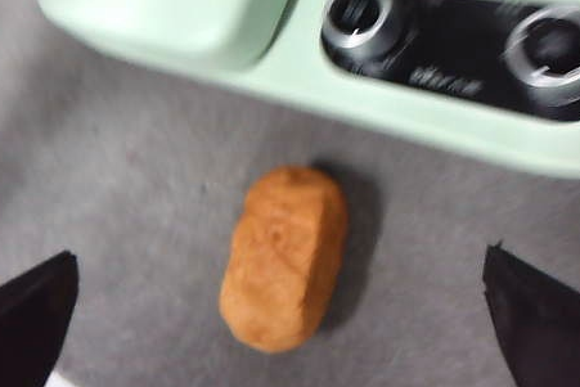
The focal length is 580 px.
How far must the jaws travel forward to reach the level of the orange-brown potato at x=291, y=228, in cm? The remaining forward travel before the fingers are even with the orange-brown potato at x=291, y=228 is 14.0 cm.
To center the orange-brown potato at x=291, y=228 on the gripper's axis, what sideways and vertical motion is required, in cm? To center the orange-brown potato at x=291, y=228 on the tool axis, the gripper moves 0.5 cm to the right and 7.4 cm down.
